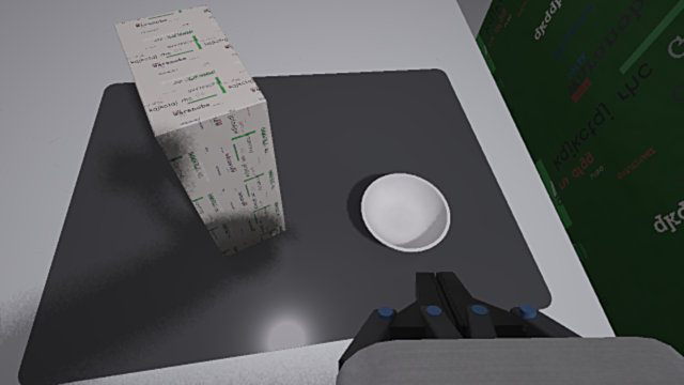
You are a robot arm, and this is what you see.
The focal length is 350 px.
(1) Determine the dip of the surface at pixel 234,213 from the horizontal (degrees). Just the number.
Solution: 90
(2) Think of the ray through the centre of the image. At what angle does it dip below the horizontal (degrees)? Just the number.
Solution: 57
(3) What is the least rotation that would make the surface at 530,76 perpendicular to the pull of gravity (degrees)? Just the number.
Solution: 90
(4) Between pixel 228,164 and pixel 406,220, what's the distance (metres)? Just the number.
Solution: 0.220
